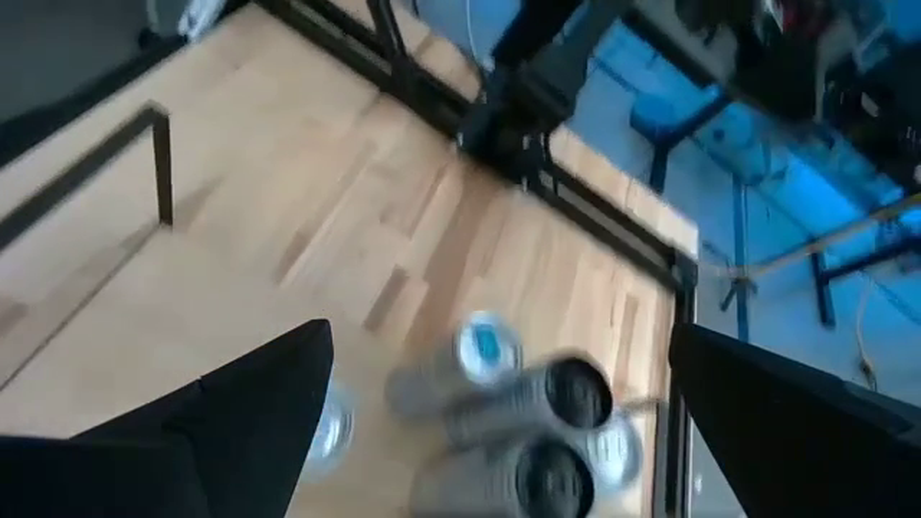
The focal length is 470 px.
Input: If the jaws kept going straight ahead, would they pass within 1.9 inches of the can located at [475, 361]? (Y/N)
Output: N
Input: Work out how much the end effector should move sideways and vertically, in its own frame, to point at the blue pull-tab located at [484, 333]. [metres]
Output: left 0.001 metres, down 0.099 metres
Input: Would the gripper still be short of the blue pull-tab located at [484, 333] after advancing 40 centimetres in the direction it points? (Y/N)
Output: N
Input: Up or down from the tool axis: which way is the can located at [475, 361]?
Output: down
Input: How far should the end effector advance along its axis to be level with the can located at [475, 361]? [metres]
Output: roughly 0.161 metres
